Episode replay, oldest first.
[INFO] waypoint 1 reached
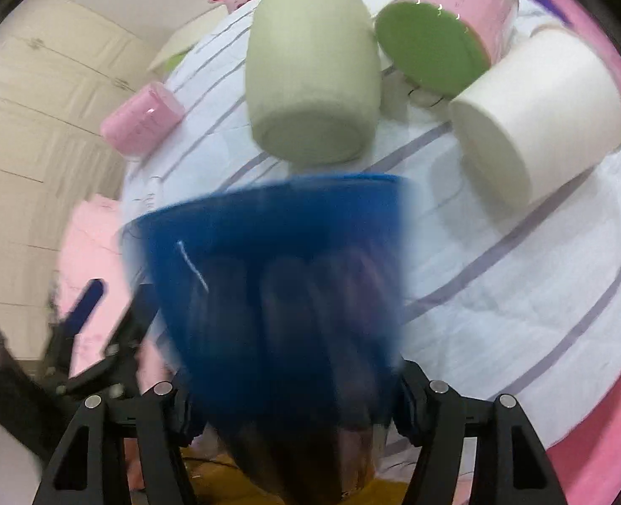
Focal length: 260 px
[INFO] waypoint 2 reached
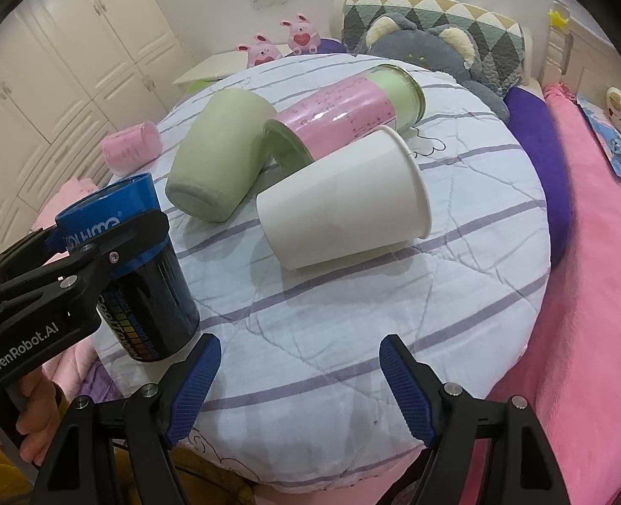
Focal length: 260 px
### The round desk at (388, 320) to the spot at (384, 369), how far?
Approx. 4.3 cm

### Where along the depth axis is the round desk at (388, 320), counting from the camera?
Approx. 14.6 cm

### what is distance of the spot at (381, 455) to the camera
Approx. 11.4 cm

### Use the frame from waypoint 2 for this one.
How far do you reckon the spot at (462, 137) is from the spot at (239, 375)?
Approx. 28.1 cm

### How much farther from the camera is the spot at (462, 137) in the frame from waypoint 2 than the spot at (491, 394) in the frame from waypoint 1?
13.6 cm

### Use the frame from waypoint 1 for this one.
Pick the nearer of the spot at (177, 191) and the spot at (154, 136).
The spot at (177, 191)

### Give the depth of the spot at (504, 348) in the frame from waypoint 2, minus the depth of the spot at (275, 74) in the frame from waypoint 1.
4.5 cm

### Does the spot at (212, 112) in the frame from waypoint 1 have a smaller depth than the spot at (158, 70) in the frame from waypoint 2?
Yes

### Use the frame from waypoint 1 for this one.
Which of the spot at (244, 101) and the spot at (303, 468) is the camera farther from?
The spot at (244, 101)

